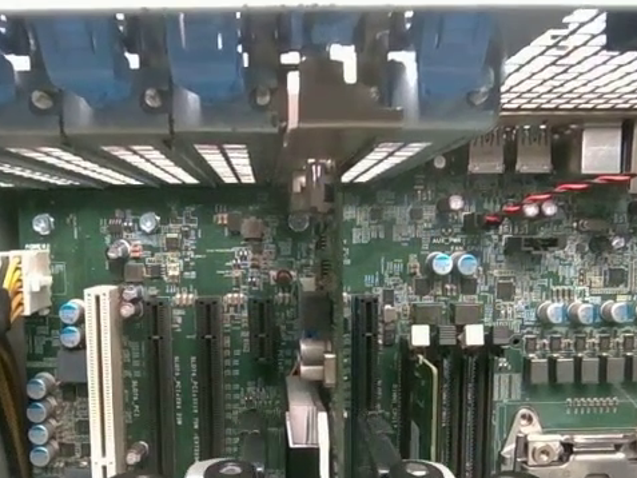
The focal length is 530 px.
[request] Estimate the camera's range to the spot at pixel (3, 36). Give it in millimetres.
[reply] Close to 88 millimetres.
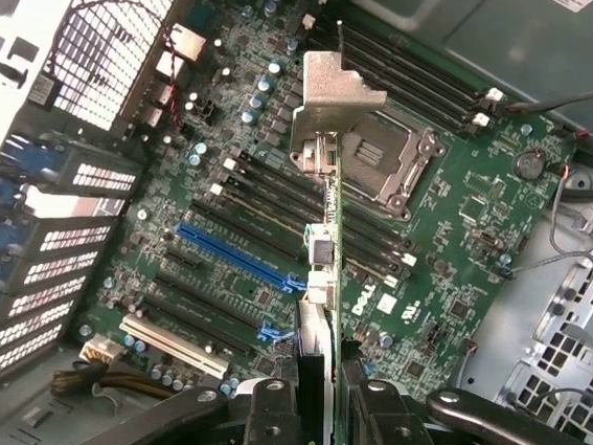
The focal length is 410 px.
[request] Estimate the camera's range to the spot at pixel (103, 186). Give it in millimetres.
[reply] Close to 253 millimetres.
